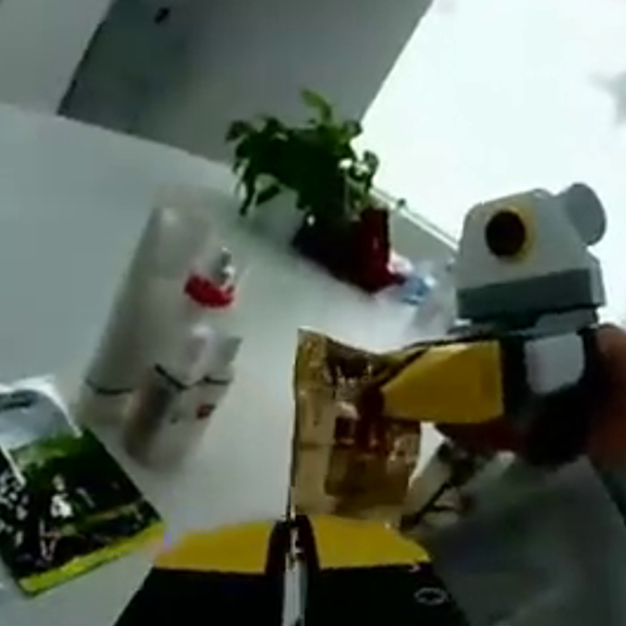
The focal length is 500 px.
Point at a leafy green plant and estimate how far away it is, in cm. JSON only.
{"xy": [308, 159], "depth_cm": 107.9}
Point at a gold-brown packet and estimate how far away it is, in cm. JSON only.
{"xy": [355, 454], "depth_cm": 13.6}
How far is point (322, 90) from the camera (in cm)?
267.7
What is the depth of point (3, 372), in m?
0.35
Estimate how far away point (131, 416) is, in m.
0.36
